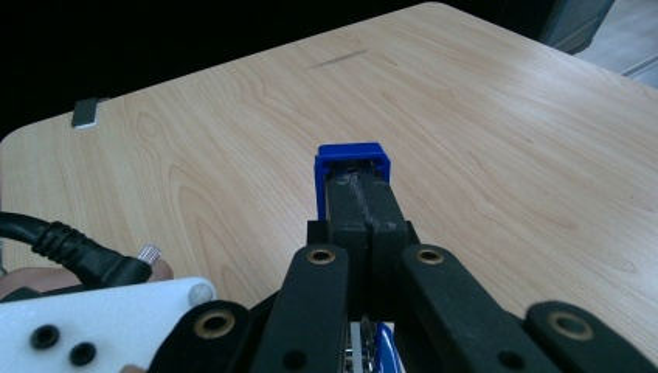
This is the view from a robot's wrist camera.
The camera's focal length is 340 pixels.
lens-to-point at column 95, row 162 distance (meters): 0.298
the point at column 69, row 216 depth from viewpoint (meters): 0.258
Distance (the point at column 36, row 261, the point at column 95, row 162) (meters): 0.099
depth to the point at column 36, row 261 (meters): 0.232
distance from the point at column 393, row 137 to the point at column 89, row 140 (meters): 0.288
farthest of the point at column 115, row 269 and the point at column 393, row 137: point at column 393, row 137
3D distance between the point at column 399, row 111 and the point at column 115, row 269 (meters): 0.302
